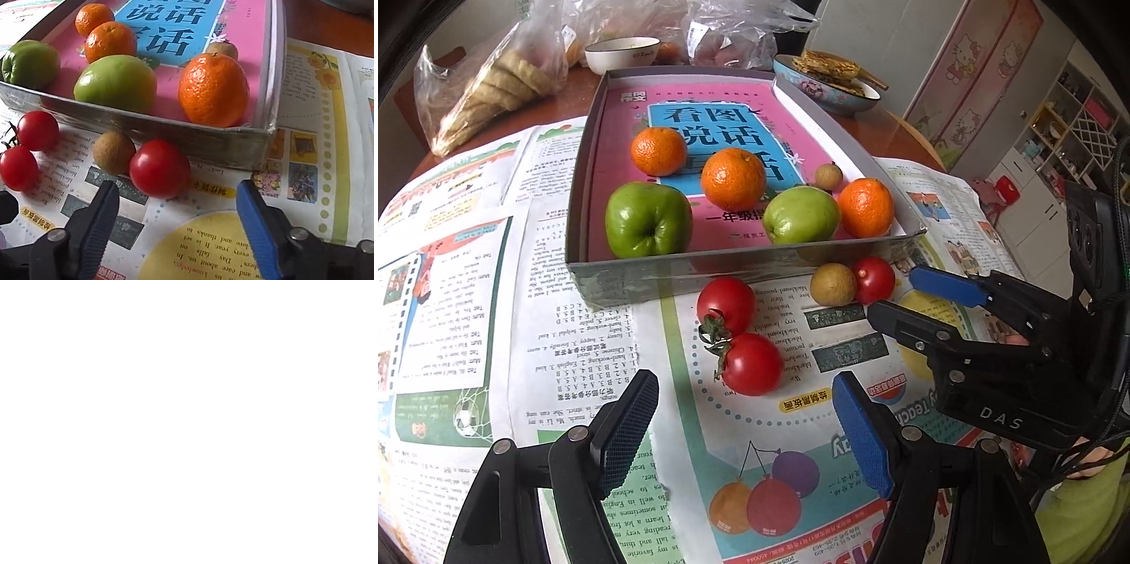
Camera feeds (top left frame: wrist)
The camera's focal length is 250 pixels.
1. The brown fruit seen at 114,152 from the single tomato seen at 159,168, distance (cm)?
2.8
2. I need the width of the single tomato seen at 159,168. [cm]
3.3
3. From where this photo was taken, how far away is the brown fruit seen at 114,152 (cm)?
13.3
